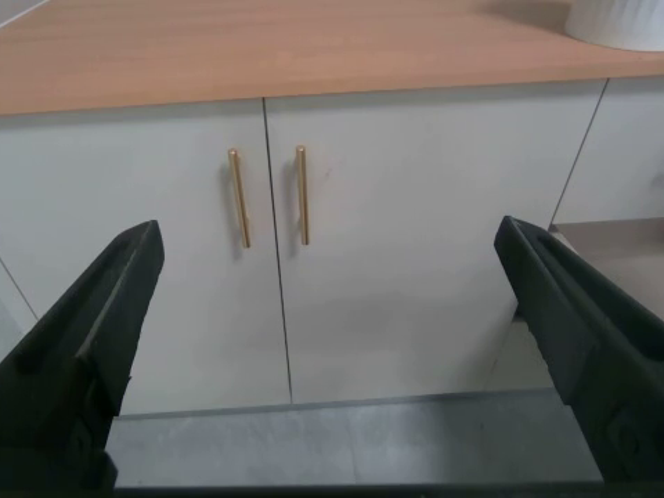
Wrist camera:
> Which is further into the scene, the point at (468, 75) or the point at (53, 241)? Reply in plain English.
The point at (53, 241) is the more distant one.
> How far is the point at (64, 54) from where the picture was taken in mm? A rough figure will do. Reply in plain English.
I'd say 589 millimeters.
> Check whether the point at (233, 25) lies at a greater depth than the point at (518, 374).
No
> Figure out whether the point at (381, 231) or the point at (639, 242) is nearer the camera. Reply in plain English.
The point at (381, 231) is closer.
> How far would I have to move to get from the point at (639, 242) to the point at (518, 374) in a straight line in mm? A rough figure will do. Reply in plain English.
About 345 millimeters, straight-line.
